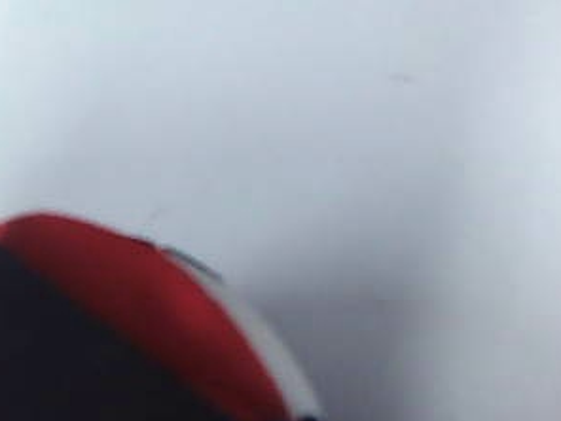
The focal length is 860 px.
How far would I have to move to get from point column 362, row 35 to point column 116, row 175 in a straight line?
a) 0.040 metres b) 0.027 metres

a

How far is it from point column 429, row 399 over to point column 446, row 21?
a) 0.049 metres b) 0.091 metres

a

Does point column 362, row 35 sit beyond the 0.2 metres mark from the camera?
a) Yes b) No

b

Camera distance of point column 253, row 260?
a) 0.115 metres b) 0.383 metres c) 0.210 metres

a

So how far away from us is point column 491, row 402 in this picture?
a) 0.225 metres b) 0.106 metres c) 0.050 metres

b

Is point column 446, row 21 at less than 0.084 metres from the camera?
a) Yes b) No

b

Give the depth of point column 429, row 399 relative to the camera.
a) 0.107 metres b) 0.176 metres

a

